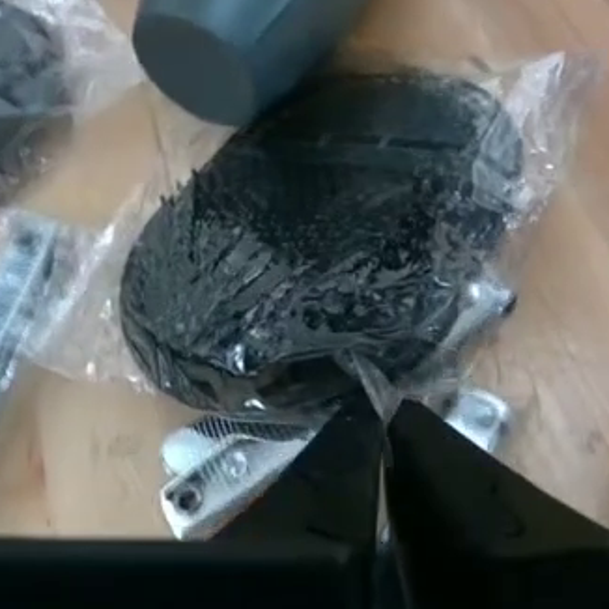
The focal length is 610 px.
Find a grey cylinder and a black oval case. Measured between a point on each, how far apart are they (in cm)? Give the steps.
Grey cylinder: pixel (240, 32), depth ≈ 12.0 cm
Black oval case: pixel (324, 238), depth ≈ 12.1 cm
Offset across the image ≈ 4.4 cm
Depth offset = 12.1 − 12.0 = 0.1 cm
Straight-line distance = √(offset across the image² + depth offset²) = √(4.4² + 0.1²) = 4.4 cm
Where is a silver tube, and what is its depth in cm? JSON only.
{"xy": [232, 464], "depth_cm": 12.2}
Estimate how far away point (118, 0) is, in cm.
17.9
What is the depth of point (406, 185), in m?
0.12
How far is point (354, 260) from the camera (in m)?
0.12
